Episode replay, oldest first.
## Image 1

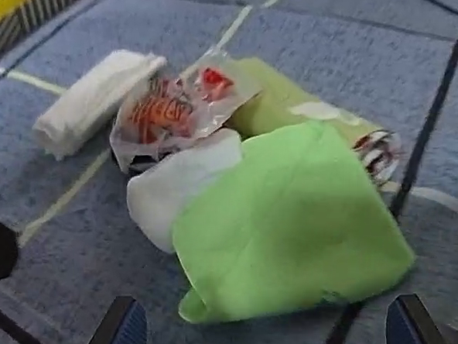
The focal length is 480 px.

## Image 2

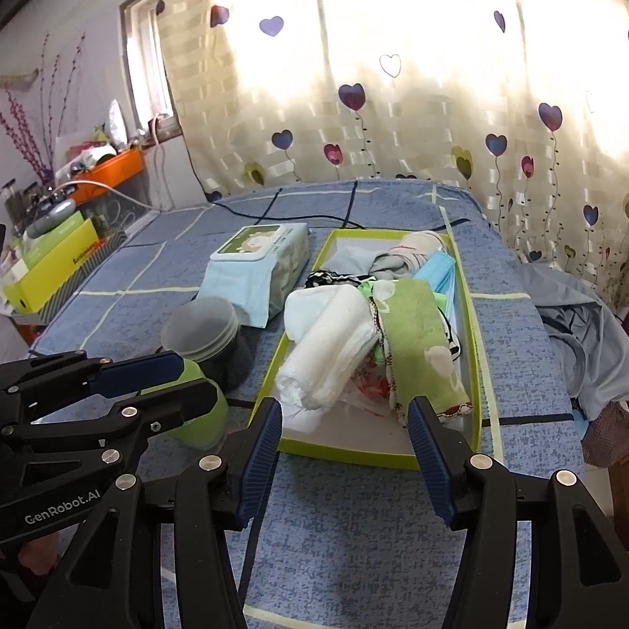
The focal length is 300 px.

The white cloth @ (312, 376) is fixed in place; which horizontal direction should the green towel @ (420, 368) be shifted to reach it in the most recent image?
left

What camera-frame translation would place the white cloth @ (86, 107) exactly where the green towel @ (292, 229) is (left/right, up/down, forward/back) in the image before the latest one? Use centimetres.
12.0 cm to the right; 6.4 cm down; 8.5 cm back

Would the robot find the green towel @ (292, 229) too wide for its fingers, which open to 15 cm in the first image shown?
no

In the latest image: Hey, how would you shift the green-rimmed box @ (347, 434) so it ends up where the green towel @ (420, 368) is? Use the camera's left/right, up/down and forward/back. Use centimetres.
4.7 cm to the right; 5.2 cm up; 2.1 cm back

